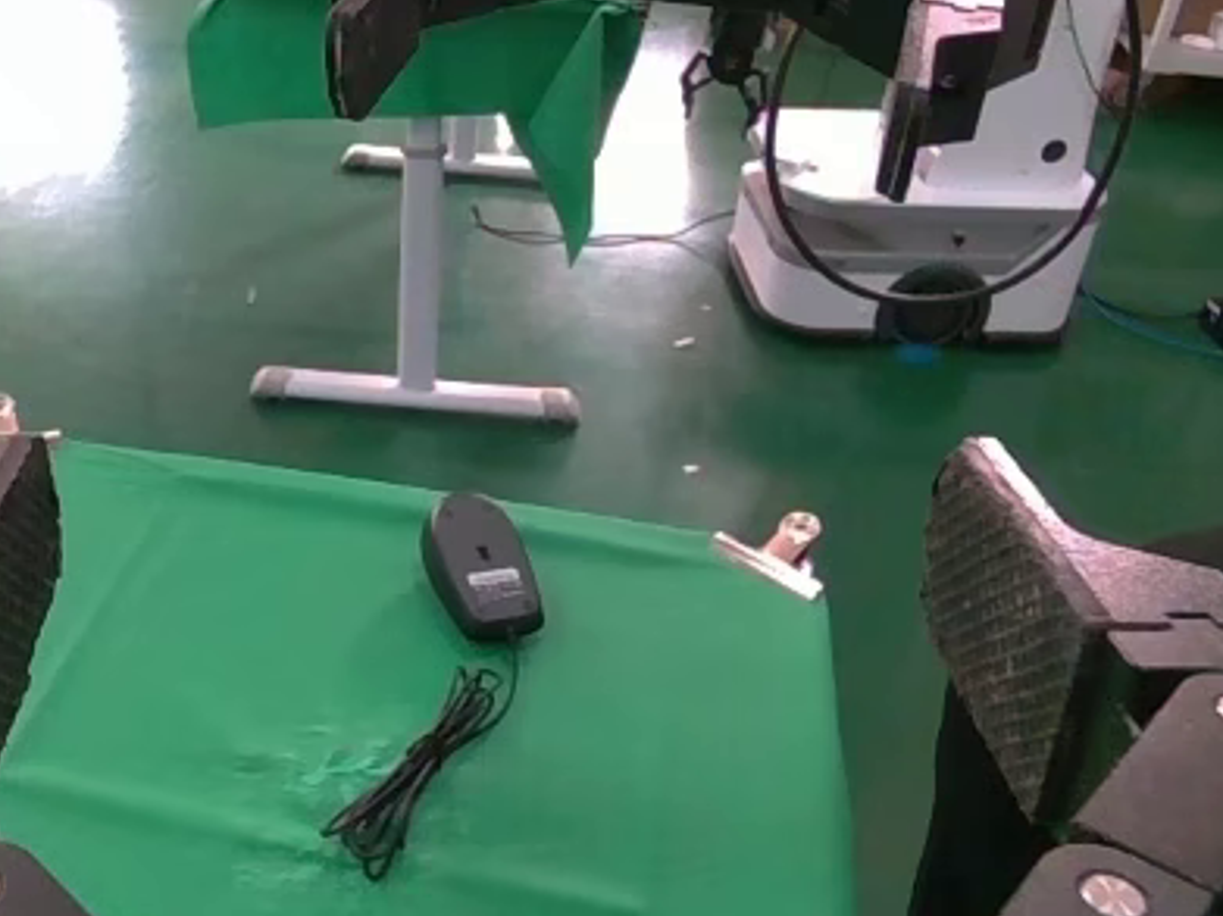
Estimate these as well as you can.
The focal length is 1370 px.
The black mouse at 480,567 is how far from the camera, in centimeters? about 83.4 cm
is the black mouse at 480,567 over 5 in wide no
